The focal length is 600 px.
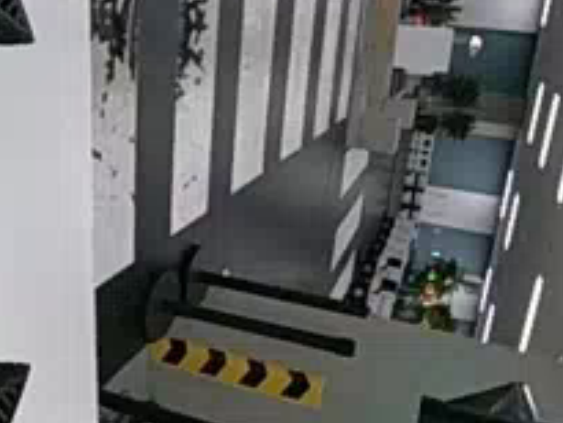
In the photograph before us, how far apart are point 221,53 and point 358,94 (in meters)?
4.03

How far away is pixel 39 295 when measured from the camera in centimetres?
60.2

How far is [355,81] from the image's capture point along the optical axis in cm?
658.4

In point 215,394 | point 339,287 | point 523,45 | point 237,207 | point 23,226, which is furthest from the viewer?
point 523,45

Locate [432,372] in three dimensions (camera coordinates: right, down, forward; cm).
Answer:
(68.6, 73.6, 277.9)

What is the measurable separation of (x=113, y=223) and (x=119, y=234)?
0.07m

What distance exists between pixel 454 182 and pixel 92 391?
1503.5 centimetres

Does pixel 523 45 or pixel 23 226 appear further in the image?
pixel 523 45

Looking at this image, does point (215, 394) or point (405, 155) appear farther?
point (405, 155)

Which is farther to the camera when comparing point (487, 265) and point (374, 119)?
point (487, 265)

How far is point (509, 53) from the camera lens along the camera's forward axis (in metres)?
14.15

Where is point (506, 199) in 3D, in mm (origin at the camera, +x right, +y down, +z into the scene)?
(5157, -290, 14032)

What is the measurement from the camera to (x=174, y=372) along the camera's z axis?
2757mm

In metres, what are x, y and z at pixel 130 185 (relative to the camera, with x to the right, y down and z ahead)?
(-0.580, -0.100, 2.251)

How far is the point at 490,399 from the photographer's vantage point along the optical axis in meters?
1.85

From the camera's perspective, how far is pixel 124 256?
7.561ft

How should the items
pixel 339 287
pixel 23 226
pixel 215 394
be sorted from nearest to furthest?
pixel 23 226
pixel 215 394
pixel 339 287

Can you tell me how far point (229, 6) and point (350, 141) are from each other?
4041 mm

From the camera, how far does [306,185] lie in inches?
204.31

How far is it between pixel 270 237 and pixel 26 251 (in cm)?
380.7

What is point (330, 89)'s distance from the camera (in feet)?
17.91

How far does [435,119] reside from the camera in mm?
14825

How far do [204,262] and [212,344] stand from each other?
54.0 cm
